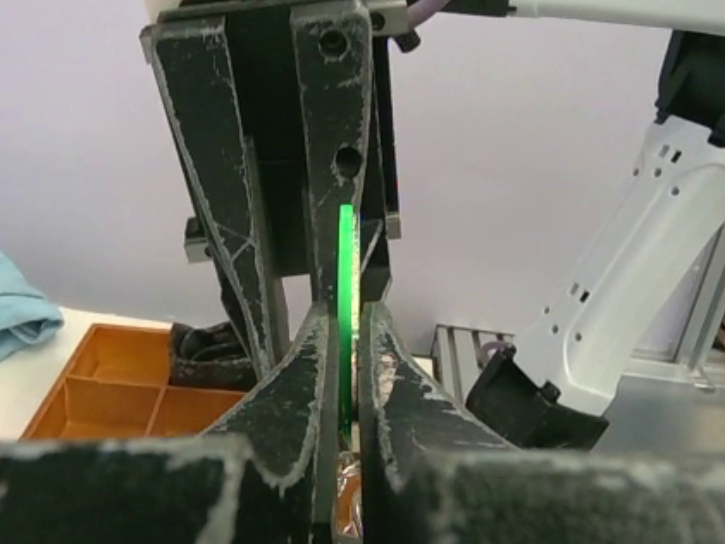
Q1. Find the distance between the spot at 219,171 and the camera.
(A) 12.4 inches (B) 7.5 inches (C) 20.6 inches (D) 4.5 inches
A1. (B) 7.5 inches

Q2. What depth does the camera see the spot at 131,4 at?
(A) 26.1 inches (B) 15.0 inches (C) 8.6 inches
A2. (A) 26.1 inches

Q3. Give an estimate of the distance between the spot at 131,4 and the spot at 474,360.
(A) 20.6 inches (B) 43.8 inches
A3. (A) 20.6 inches

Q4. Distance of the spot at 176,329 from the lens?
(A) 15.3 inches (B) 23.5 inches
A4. (B) 23.5 inches

